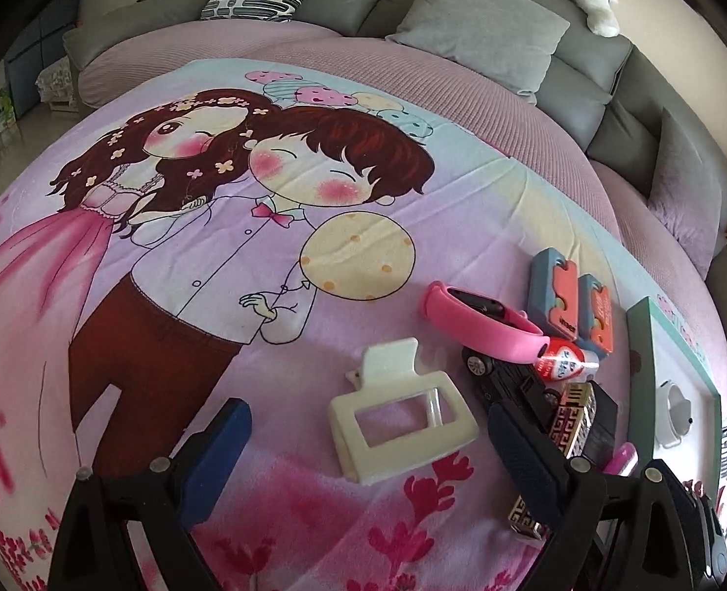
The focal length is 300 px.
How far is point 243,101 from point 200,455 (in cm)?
28.1

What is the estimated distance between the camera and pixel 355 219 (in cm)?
17.9

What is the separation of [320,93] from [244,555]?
35.8cm

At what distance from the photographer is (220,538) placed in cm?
7.8

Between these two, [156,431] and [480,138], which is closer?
[156,431]

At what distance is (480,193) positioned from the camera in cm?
22.6

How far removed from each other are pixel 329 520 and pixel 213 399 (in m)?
0.07

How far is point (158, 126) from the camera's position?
0.18 metres

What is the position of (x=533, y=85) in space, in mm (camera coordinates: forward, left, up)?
(535, -425, 548)

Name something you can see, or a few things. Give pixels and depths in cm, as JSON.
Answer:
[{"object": "black toy car", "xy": [508, 381], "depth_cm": 12.4}, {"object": "pink wristband", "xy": [482, 324], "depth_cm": 12.1}, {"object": "gold patterned bar", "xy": [571, 422], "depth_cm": 10.8}]

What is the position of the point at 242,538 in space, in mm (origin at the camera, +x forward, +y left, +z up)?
(81, 48, -93)

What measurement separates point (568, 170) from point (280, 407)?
515 millimetres

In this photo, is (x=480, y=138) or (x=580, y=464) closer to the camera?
(x=580, y=464)

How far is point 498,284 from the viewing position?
0.18 meters

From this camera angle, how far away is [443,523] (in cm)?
10.2

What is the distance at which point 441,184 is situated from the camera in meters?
0.22

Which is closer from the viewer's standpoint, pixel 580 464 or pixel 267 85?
pixel 580 464

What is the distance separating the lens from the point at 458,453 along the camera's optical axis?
121mm
